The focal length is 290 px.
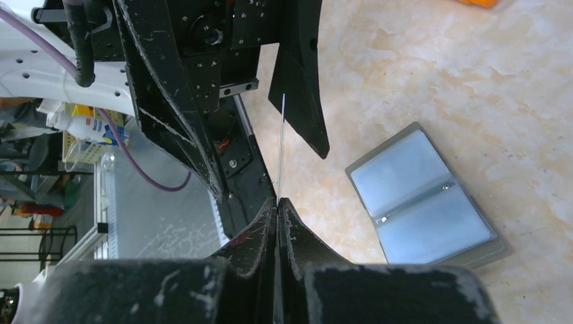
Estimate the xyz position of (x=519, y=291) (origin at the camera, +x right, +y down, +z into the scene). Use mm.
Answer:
(202, 111, 250)

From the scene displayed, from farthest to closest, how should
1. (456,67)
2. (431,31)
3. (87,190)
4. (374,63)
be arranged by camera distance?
(87,190) → (374,63) → (431,31) → (456,67)

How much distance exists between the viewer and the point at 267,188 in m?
0.452

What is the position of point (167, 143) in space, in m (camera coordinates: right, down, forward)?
(-0.078, -0.014, 0.192)

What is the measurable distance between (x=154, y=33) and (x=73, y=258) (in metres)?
0.877

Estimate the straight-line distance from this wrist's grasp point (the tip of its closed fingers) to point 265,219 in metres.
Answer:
0.039

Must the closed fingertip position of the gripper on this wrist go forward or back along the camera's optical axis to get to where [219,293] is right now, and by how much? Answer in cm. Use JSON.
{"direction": "back", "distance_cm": 11.6}

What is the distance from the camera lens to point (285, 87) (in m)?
0.224

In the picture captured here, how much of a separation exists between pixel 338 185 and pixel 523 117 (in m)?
0.203

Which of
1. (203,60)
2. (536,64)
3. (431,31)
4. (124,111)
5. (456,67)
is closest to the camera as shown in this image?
(203,60)

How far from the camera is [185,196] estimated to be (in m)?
0.567

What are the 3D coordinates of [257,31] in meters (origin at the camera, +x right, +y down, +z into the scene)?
(-0.020, -0.090, 0.198)

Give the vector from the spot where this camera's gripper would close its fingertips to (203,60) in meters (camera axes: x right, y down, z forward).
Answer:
(-0.051, -0.088, 0.041)

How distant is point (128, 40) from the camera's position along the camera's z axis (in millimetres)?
149

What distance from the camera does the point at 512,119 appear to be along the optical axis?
281 millimetres

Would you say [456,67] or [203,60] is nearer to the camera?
[203,60]

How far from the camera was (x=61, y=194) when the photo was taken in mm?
3314

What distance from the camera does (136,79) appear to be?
0.167 metres

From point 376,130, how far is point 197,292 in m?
0.361

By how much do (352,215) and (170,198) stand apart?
397mm

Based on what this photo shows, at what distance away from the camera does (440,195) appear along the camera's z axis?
0.292 metres

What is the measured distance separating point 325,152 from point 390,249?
153 millimetres

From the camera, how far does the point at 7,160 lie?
246.0 centimetres

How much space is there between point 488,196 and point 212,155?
0.870 ft

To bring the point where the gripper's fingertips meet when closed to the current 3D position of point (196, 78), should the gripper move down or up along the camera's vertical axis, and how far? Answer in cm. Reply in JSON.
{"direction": "up", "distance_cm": 7.7}

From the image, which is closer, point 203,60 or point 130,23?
point 130,23

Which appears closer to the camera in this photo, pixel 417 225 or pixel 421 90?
pixel 417 225
